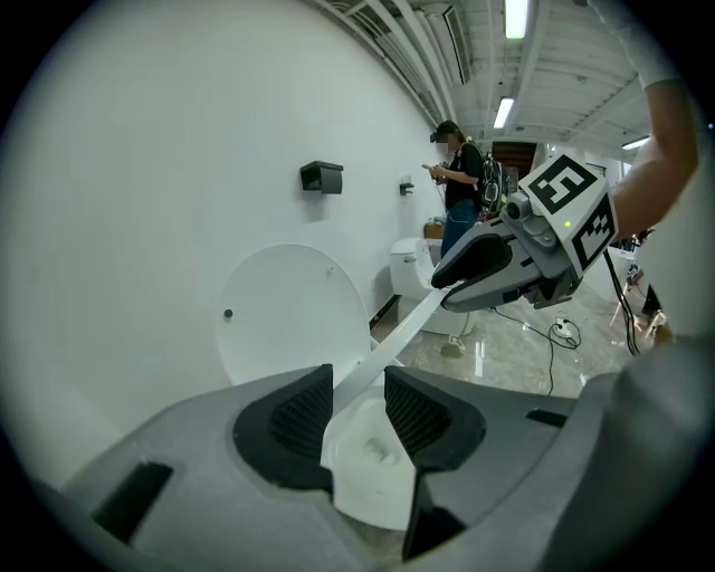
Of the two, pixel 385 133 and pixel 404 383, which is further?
pixel 385 133

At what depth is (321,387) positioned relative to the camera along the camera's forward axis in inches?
3.13

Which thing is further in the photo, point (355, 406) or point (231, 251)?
point (231, 251)

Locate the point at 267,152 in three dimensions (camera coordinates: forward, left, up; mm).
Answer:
(505, 336, 504)

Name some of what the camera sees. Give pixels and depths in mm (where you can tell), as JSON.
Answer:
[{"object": "black wall fixture", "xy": [320, 174], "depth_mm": 606}, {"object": "seat", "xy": [407, 325]}, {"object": "standing person", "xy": [458, 190], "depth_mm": 1154}]

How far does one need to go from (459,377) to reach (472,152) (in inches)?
59.43

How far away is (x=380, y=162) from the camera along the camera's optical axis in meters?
1.14

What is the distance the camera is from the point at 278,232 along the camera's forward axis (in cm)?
61.9

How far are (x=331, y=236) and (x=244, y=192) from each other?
1.505 ft

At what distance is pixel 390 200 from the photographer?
133.6 centimetres

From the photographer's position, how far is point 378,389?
41.2 centimetres

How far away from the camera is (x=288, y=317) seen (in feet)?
1.18

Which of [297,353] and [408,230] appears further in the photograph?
[408,230]

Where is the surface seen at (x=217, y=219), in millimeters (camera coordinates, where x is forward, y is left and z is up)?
(429, 440, 206)

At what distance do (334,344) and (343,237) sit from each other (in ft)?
2.15

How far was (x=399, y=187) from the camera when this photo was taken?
1.45m

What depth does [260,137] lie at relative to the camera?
1.528ft

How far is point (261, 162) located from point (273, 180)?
0.08 meters
